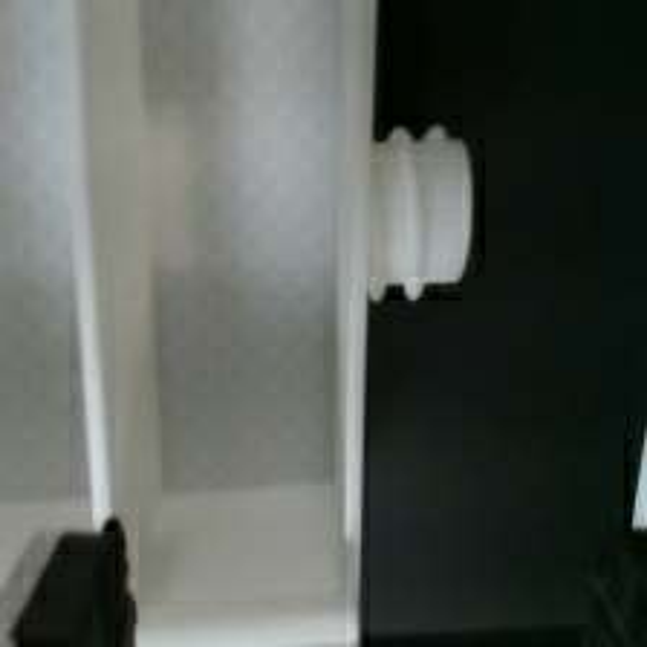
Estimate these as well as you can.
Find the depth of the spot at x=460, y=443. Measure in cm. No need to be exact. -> 16cm
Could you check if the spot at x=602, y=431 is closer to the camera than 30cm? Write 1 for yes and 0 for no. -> 1
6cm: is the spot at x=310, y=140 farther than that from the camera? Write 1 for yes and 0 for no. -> 1
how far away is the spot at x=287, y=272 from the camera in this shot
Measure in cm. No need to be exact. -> 15cm
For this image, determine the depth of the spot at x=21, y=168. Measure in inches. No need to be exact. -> 5in
